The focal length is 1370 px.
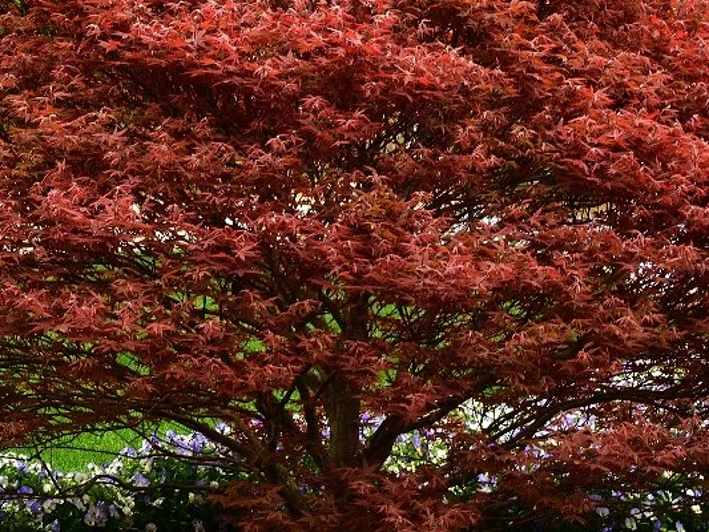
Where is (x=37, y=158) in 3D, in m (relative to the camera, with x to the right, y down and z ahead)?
(-0.88, -0.30, 3.80)

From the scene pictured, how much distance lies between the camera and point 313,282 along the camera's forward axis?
3.73m

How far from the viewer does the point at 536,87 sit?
400cm

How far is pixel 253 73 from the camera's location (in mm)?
3668

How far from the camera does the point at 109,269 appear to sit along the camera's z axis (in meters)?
3.91

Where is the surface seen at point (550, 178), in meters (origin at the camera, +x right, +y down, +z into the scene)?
(0.59, -0.26, 4.16)

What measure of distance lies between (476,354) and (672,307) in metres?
0.76

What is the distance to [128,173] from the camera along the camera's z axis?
375cm

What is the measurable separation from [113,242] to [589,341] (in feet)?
4.49

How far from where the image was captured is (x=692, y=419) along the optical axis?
427 cm

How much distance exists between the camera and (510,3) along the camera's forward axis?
4154 millimetres

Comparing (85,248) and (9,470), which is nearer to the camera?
(85,248)

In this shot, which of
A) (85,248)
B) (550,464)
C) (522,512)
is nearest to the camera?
(85,248)

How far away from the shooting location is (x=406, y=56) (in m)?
3.78

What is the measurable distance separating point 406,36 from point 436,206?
1.68 feet

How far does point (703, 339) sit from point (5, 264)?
2.06 m

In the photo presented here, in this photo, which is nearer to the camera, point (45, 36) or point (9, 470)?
point (45, 36)

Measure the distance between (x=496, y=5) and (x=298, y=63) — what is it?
2.25ft

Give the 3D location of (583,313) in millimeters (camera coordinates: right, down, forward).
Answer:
(642, 133, 3861)

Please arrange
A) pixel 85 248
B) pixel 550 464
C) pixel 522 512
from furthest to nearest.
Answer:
1. pixel 522 512
2. pixel 550 464
3. pixel 85 248

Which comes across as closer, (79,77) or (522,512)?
(79,77)

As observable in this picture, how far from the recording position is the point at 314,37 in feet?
12.1

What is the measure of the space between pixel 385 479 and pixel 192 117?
3.96ft
